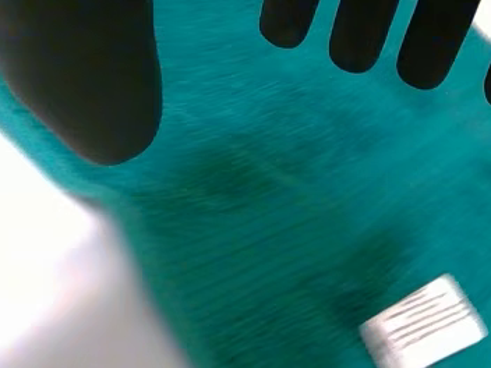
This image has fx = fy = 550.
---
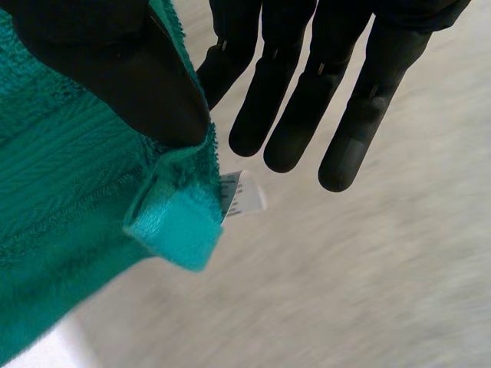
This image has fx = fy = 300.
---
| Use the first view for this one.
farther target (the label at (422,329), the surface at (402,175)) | the surface at (402,175) |
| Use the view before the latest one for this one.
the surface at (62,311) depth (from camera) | 7.2 inches |
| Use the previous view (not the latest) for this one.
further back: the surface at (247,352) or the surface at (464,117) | the surface at (464,117) |
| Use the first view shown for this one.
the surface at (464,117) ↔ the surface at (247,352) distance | 8.5 inches |
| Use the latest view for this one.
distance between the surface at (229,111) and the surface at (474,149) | 16.8 inches |
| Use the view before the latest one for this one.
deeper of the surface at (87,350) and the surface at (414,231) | the surface at (414,231) |
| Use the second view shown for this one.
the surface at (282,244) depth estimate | 20.0 inches |
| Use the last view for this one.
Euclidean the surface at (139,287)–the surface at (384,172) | 18.1 inches |
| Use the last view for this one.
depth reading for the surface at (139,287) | 20.1 inches |
